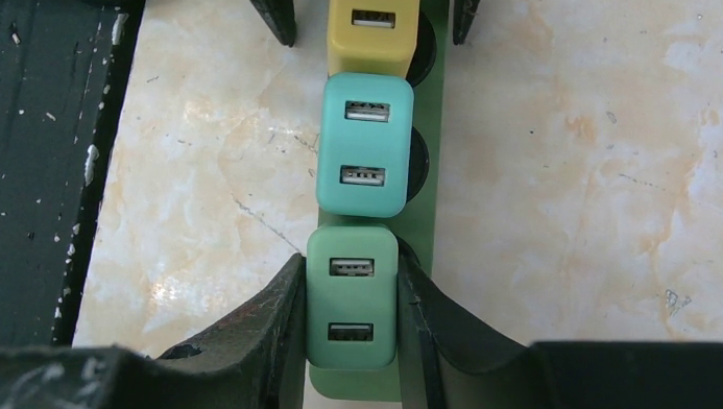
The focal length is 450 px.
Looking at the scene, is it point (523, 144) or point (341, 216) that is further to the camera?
point (523, 144)

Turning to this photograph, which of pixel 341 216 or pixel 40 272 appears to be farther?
pixel 40 272

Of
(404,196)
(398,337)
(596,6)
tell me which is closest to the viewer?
(398,337)

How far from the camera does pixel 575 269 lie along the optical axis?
201 mm

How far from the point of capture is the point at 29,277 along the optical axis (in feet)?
0.689

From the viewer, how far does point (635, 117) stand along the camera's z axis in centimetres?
20.0

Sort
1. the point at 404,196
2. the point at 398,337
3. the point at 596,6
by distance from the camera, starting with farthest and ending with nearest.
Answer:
1. the point at 596,6
2. the point at 404,196
3. the point at 398,337

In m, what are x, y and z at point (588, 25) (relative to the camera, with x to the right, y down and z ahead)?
(0.103, -0.081, 0.200)

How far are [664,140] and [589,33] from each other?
5.9 centimetres

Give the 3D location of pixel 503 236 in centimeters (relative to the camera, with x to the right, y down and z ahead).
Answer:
(6.4, 1.4, 20.3)

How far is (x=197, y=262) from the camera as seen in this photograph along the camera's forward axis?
0.685 feet

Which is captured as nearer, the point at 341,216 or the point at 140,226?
the point at 341,216

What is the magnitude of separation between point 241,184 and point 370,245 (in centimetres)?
10.4

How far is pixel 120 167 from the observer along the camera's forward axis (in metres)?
0.210

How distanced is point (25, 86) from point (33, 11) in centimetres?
3.5

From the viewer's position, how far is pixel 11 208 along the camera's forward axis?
8.27 inches

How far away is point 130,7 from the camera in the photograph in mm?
209

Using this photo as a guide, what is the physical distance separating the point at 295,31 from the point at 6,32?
0.135 m

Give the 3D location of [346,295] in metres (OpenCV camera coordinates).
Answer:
(-0.004, 0.024, 0.121)

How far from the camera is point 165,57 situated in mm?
209

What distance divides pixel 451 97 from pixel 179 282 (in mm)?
150

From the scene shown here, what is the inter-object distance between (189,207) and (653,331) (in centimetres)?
21.9

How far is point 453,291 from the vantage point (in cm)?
20.4
